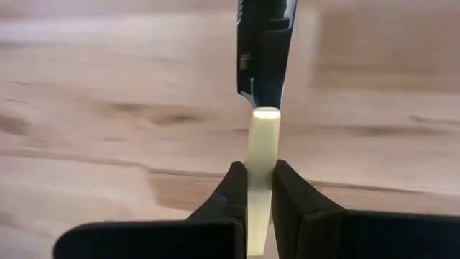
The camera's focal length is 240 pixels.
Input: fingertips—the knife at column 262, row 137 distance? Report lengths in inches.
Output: The gap from the gripper tips to the knife at column 262, row 137 is around 0.9 in.
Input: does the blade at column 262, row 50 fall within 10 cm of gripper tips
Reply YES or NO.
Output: YES
